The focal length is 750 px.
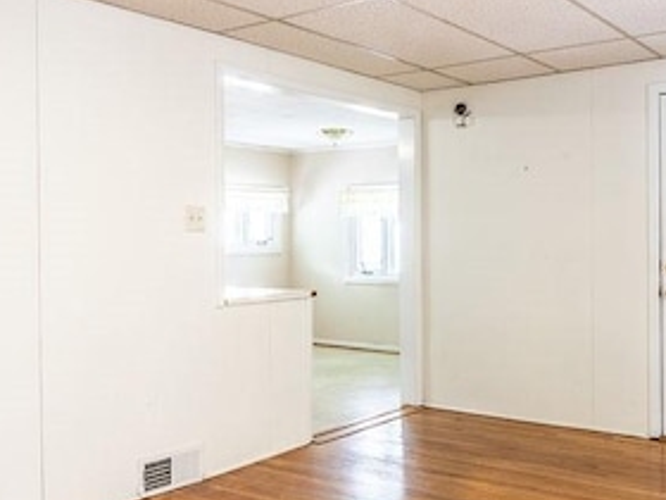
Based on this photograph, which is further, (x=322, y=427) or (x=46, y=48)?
(x=322, y=427)

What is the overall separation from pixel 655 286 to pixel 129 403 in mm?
3124

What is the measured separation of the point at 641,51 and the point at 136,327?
10.5 feet

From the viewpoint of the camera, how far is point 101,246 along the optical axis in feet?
12.0

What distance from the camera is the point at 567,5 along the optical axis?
3.44 metres

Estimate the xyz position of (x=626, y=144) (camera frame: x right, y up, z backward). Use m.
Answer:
(1.89, 0.68, -4.59)

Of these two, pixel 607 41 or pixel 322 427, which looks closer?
pixel 607 41

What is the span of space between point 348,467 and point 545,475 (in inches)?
42.7

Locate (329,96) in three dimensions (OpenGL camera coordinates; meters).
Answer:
(0.00, 0.99, -4.86)

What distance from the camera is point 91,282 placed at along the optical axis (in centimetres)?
364

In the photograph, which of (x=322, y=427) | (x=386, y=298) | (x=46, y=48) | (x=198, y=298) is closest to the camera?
(x=46, y=48)

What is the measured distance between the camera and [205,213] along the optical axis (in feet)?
13.5

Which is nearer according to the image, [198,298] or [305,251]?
[198,298]

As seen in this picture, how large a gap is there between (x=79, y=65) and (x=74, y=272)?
94cm

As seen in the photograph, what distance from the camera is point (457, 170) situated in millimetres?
5444

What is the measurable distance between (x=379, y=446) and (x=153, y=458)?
55.0 inches

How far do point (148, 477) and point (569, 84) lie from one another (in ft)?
11.4

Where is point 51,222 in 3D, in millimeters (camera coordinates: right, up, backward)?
(-1218, 124, -3490)

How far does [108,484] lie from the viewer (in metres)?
3.71

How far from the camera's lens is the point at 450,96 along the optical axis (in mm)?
5478

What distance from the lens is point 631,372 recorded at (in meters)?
4.62

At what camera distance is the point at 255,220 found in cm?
954

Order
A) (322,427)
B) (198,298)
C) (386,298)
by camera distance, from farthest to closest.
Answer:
(386,298) → (322,427) → (198,298)
